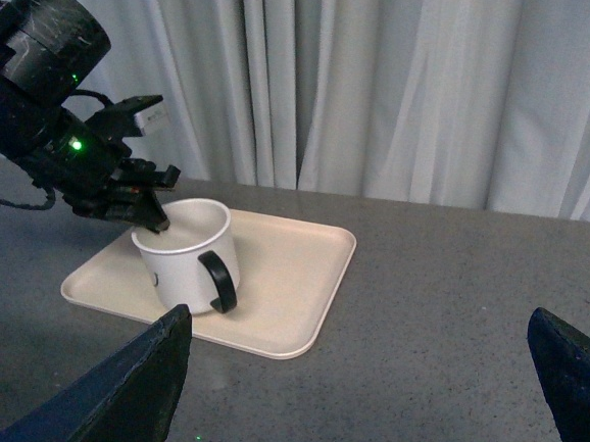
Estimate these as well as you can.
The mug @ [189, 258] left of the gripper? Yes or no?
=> Yes
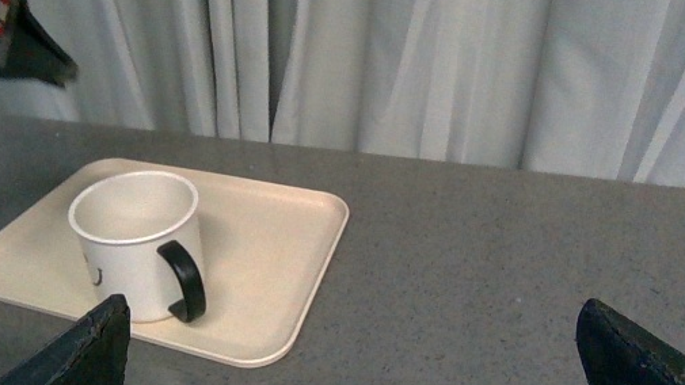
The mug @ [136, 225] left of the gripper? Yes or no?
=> Yes
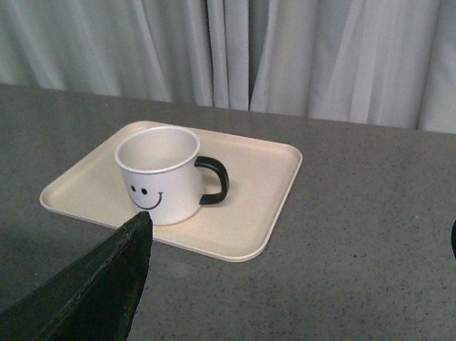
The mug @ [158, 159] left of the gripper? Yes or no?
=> Yes
